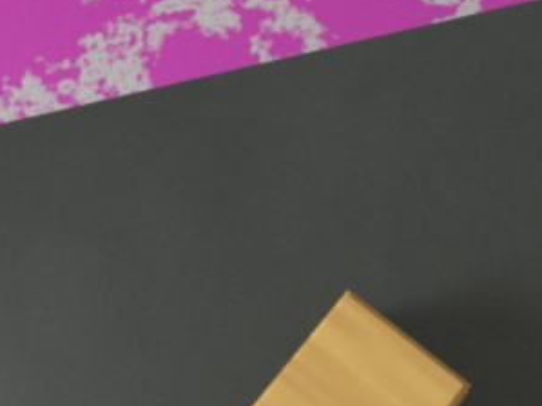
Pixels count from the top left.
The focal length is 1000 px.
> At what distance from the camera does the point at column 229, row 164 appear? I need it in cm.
26.6 centimeters.
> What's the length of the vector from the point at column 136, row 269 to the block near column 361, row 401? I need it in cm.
7.8 centimeters.
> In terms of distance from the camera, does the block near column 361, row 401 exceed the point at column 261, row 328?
No.
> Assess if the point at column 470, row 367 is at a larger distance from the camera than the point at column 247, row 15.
No.
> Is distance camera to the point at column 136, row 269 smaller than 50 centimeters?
Yes.
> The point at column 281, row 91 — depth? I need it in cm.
27.0 centimeters.
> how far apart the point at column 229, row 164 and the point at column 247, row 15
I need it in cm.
4.3 centimeters.
